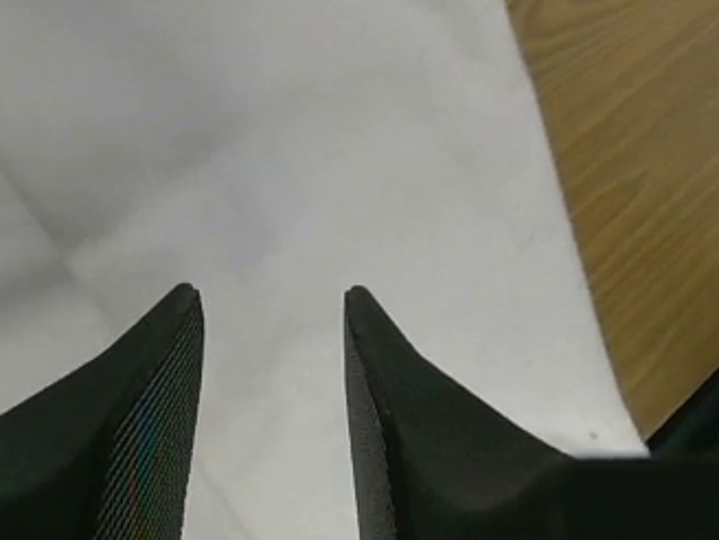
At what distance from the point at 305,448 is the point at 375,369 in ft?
0.491

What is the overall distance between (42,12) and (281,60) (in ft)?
0.187

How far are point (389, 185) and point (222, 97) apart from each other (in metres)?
0.057

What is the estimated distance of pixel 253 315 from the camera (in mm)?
221

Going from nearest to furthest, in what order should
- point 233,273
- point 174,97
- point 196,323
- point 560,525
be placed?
point 560,525 < point 196,323 < point 174,97 < point 233,273

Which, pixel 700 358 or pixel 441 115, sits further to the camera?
pixel 700 358

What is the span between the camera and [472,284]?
0.263 m

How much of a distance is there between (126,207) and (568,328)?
0.168m

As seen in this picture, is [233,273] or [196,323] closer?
[196,323]

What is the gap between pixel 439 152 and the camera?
23.8 centimetres

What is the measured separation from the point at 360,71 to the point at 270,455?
107 millimetres

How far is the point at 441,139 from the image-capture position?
0.776 feet

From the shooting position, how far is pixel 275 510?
248mm

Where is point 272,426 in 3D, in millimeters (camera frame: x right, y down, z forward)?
(-24, 42, 237)

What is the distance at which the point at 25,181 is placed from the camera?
0.174m

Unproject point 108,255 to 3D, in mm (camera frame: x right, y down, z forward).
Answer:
(-57, -3, 192)

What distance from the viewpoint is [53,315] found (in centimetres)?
18.9

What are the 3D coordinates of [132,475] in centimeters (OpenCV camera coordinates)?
(-2.4, 2.2, 9.2)

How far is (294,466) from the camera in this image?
0.812 ft

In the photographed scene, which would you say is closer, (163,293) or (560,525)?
(560,525)

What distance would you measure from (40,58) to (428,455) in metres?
0.128

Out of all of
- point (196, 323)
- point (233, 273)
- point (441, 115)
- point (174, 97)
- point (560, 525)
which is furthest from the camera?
point (441, 115)

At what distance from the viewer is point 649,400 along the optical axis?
13.65 inches
